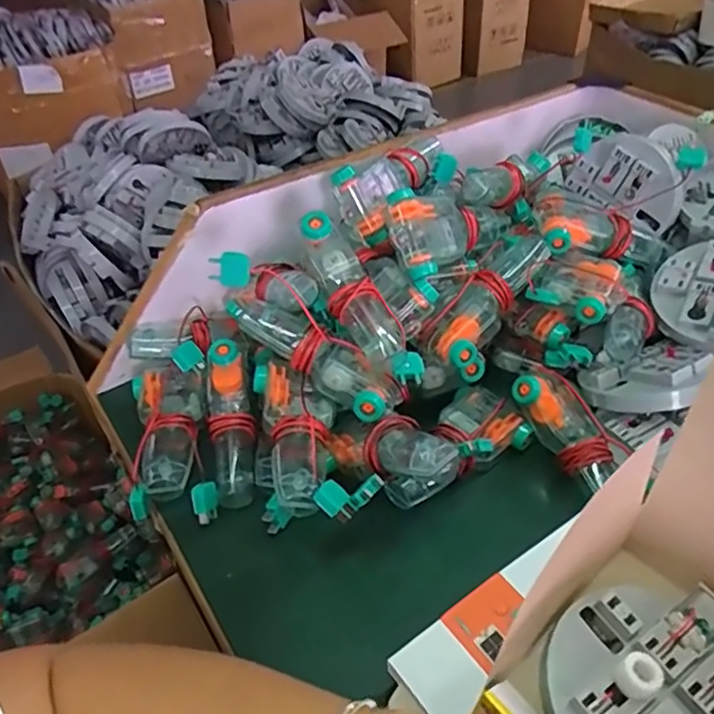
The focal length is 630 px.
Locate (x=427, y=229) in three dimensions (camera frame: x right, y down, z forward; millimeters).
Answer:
(53, -95, 469)

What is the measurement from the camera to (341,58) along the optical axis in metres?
1.159

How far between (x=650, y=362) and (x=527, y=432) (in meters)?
0.110

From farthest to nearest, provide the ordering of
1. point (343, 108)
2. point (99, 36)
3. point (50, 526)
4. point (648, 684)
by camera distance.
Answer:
point (99, 36) → point (343, 108) → point (50, 526) → point (648, 684)

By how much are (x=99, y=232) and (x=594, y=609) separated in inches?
28.27

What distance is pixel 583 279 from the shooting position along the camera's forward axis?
0.487 m

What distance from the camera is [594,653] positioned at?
316 millimetres

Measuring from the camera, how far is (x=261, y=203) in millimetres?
511

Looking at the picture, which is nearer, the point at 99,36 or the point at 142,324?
the point at 142,324

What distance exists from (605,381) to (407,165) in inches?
9.36

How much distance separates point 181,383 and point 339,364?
14.3 cm

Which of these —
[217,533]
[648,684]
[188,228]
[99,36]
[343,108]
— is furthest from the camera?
[99,36]

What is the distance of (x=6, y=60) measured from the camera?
1.665 m

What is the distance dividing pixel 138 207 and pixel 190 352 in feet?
1.441

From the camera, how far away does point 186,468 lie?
17.53 inches

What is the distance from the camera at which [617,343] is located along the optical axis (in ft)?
1.539

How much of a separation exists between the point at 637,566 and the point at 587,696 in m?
0.096

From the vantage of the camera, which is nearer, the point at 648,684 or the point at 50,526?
the point at 648,684

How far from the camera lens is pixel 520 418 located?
1.547 ft

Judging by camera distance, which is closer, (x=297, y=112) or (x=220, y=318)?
(x=220, y=318)

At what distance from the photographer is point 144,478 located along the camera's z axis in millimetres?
437

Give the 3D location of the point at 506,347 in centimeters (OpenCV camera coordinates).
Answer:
(12.6, -0.8, 53.1)

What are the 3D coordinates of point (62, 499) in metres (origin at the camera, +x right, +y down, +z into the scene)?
(-0.485, 0.236, 1.040)
